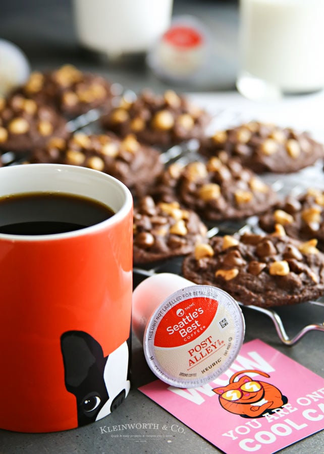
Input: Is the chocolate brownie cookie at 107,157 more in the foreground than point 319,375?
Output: No
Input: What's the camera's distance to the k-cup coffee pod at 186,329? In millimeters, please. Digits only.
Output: 398
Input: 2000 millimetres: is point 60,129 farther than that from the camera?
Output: No
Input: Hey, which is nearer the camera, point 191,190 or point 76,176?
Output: point 76,176
